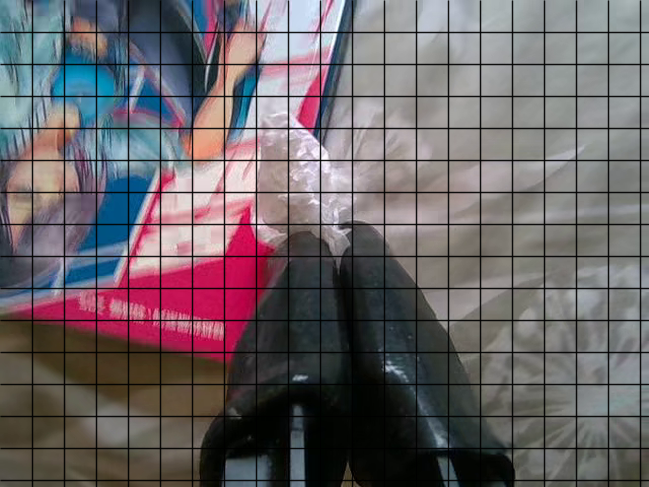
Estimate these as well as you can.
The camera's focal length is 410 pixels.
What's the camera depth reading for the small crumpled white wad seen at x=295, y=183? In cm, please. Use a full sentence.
From the lens, the small crumpled white wad seen at x=295, y=183 is about 10.3 cm away.
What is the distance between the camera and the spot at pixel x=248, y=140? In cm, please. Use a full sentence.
The spot at pixel x=248, y=140 has a depth from the camera of 12.8 cm.
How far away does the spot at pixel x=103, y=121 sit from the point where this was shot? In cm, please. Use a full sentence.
The spot at pixel x=103, y=121 lies at roughly 13.7 cm from the camera.
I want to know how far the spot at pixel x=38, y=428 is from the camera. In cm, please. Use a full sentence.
The camera's distance to the spot at pixel x=38, y=428 comes out to 12.8 cm.
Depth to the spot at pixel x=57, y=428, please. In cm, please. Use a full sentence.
The range from the camera to the spot at pixel x=57, y=428 is 12.7 cm.
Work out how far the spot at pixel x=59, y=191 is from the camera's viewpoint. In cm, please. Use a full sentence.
The spot at pixel x=59, y=191 lies at roughly 13.1 cm from the camera.
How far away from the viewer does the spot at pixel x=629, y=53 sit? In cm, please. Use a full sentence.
Looking through the camera, the spot at pixel x=629, y=53 is about 13.5 cm away.
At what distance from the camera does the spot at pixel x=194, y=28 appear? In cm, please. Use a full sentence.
The camera's distance to the spot at pixel x=194, y=28 comes out to 14.2 cm.
